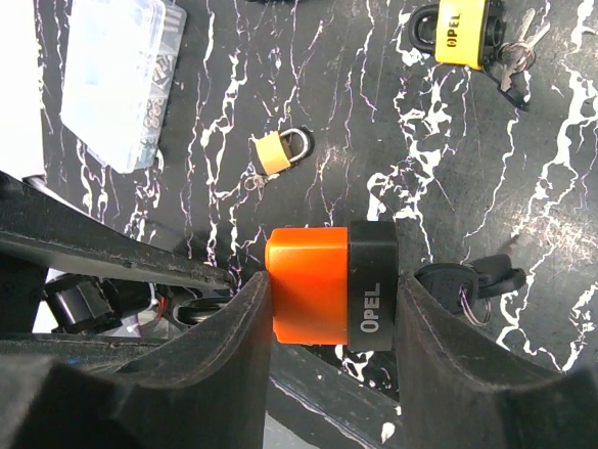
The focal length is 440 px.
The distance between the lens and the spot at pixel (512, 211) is 32.5 centimeters.
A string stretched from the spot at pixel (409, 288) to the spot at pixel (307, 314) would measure 3.8 centimeters.
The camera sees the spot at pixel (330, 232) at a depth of 14.3 centimeters.
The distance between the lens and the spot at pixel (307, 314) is 14.6 centimeters.
